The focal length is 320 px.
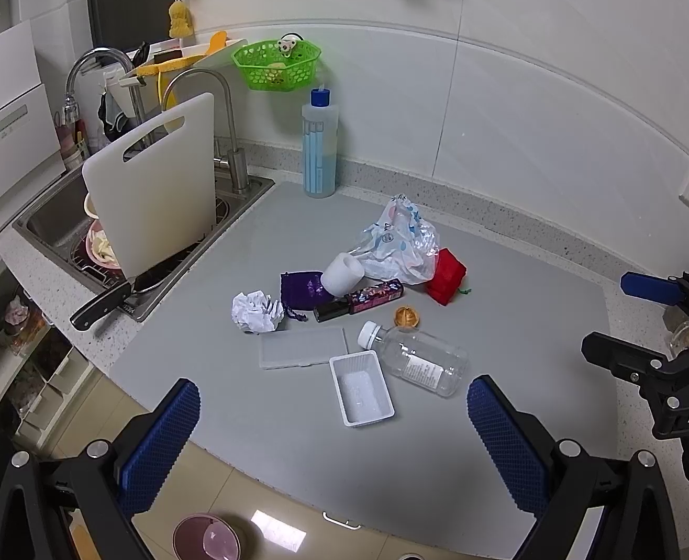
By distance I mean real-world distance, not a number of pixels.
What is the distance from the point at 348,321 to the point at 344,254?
9.0cm

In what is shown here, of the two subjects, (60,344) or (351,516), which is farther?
(60,344)

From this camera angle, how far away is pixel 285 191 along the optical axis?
0.630 metres

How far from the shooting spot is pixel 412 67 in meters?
0.443

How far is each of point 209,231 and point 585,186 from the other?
711mm

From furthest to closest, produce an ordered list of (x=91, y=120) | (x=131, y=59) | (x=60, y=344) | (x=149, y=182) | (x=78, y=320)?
(x=60, y=344), (x=91, y=120), (x=131, y=59), (x=149, y=182), (x=78, y=320)

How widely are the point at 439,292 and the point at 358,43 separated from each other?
0.435 meters

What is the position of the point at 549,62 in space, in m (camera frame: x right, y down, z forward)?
(0.322, -0.340, 0.336)

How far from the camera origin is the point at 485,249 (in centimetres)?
54.5

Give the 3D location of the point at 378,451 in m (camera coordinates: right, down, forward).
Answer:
(0.039, 0.183, 0.311)

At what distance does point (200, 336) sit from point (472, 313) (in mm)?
383

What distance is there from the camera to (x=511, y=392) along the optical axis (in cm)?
36.1

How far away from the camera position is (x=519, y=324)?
43.6 centimetres

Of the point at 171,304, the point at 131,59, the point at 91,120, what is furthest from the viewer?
the point at 91,120

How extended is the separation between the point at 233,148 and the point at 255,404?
46.9 centimetres

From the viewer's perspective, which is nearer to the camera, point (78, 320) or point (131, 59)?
point (78, 320)

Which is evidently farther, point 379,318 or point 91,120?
point 91,120

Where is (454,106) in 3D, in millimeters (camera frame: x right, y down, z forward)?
(188, -292, 465)

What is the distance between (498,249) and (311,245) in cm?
33.8

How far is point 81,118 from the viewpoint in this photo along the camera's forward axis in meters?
0.791

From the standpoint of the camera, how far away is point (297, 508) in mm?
875

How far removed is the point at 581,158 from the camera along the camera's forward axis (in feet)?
1.362

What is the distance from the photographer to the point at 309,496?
27.3 cm
